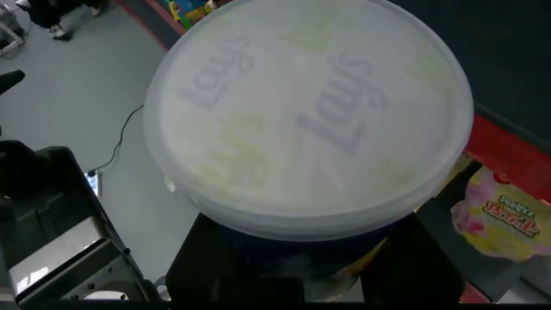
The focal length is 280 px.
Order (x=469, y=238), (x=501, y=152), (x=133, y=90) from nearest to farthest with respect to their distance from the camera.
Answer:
(x=501, y=152), (x=469, y=238), (x=133, y=90)

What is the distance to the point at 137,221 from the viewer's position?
4.714 ft

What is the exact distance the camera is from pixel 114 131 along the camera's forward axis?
1.69 metres

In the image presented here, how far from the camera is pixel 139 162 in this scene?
1.60 metres

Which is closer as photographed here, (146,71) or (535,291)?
(535,291)

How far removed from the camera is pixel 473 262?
58.1cm

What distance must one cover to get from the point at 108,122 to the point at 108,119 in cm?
2.9

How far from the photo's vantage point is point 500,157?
0.29 metres

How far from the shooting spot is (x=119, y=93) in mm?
1831

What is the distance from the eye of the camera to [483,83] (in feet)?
1.01

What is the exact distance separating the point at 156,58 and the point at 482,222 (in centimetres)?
198.5

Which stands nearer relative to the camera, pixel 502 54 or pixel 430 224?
pixel 502 54

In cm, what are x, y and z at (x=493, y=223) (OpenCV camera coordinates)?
(41.0, 12.7, 52.0)

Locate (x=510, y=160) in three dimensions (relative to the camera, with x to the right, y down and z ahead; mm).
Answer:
(241, 5, 284)

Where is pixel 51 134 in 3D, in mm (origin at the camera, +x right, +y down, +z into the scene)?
(-1397, -130, 1773)

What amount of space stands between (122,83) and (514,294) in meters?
2.25

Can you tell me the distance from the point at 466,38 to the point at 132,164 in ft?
5.41

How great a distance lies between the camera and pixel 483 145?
0.976 ft

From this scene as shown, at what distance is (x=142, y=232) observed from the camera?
1.40 meters

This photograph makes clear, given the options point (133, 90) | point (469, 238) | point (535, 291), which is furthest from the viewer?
point (133, 90)

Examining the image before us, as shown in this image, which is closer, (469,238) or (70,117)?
(469,238)

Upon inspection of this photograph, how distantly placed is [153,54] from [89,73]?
1.577 ft
